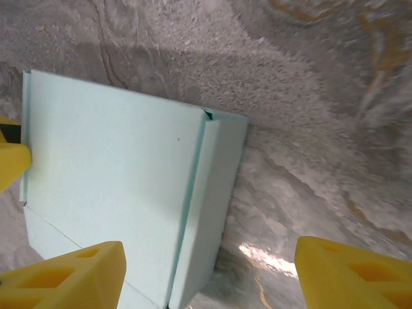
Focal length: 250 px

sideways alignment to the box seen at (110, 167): left 2.1 inches
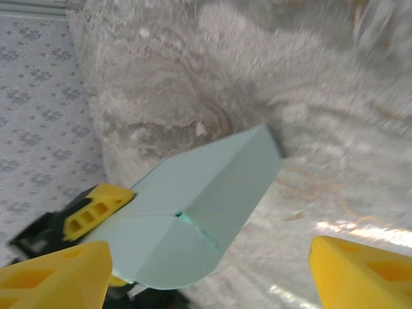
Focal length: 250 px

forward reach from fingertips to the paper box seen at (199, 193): 2.2 inches
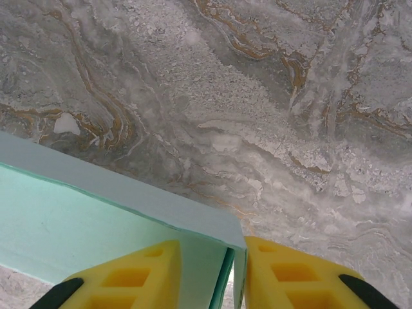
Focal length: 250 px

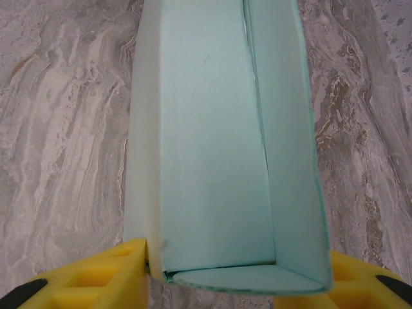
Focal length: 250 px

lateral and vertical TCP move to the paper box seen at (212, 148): right 0.0 inches, up 1.5 inches
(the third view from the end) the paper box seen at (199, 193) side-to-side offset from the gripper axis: left 0.2 inches
